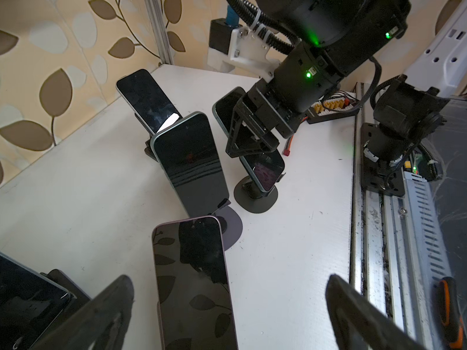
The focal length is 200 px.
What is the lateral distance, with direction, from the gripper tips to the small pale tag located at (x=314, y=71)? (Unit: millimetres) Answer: 84 to the right
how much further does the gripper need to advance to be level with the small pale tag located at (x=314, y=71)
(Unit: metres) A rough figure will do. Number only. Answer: 0.15
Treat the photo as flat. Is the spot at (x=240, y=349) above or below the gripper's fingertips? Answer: below
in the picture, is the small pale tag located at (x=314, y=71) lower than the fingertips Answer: no
